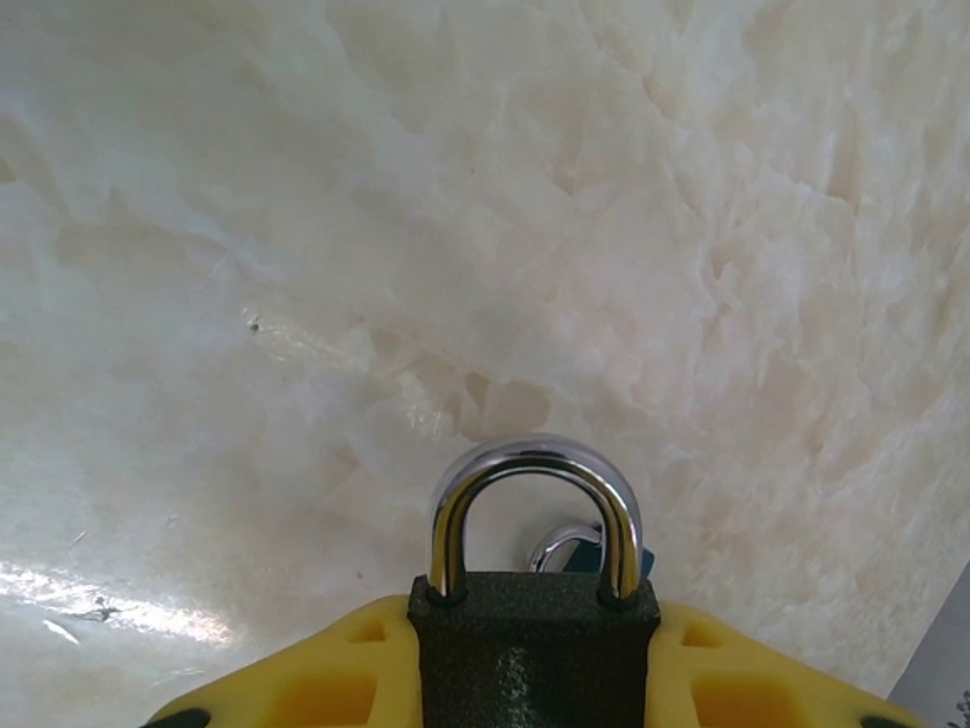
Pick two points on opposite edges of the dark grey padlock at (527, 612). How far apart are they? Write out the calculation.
Physical size ≈ 3.1 cm
Edges: (413, 628), (655, 596)
Size in the image = √((655 - 413)² + (628 - 596)²) = 244 px
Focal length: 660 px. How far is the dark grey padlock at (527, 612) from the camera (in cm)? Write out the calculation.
Depth = focal length · physical size / size in the image = 660 · 3.1 / 244 = 8.4 cm
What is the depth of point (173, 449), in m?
0.166
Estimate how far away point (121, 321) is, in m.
0.150
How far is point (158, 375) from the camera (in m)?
0.158
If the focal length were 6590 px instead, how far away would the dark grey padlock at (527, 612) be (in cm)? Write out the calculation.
Depth = focal length · physical size / size in the image = 6590 · 3.1 / 244 = 83.7 cm
